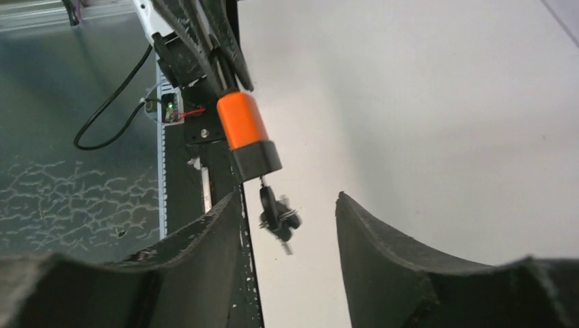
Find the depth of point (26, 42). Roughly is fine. 60 cm from the camera.
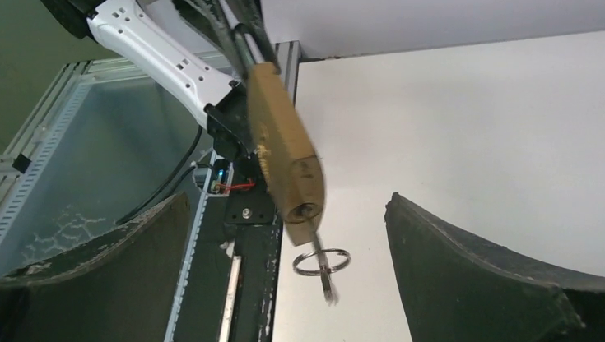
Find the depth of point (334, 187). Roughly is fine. 51 cm from the camera.
